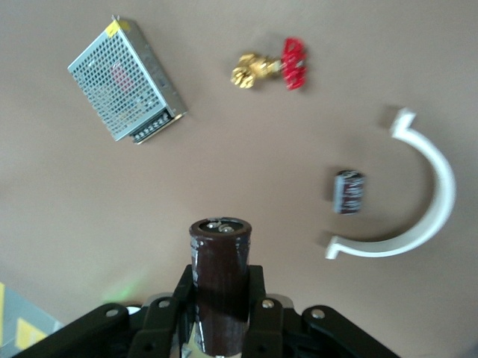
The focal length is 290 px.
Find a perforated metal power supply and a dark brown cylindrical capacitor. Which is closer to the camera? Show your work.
Perforated metal power supply: at (118, 72), depth ≈ 34.9 cm
Dark brown cylindrical capacitor: at (219, 239), depth ≈ 13.2 cm
Compare the depths: 13.2 < 34.9
Answer: dark brown cylindrical capacitor
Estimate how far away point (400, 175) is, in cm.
33.3
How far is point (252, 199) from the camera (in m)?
0.40
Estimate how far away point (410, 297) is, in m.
0.39
